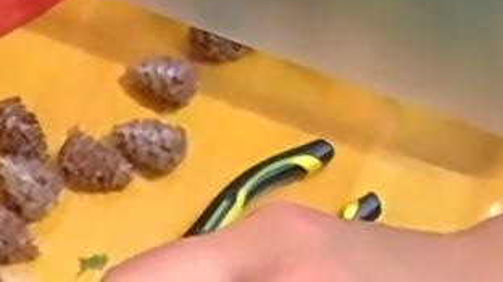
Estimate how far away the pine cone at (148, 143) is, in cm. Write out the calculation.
Edge pixels: (112, 140), (187, 140)
Actual size ≈ 3.5 cm
Size in the image = 187 − 112 = 75 px
Focal length ≈ 900 px
Depth = focal length × actual size / size in the image = 900 × 3.5 / 75 = 42.0 cm
